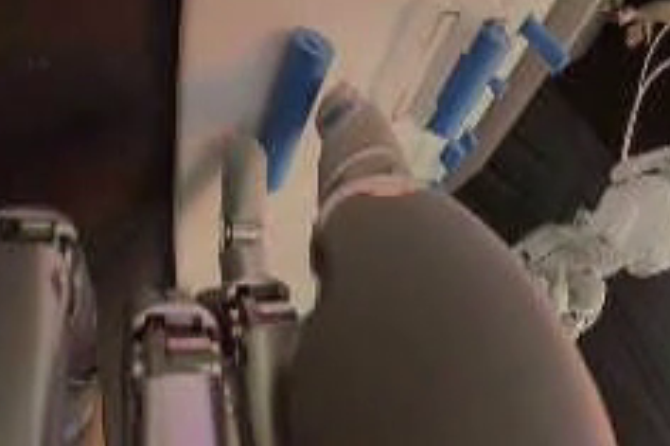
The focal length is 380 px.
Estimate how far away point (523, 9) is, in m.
0.256
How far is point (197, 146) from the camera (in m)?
0.120
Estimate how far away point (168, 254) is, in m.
0.157
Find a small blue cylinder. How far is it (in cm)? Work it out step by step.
Position in the image: (478, 66)
Edges: (436, 131), (501, 24)
Apparent size = √((501 - 436)² + (131 - 24)²) = 125 px
Actual size ≈ 6.1 cm
Distance = focal length × actual size / apparent size = 380 × 6.1 / 125 = 18.5 cm
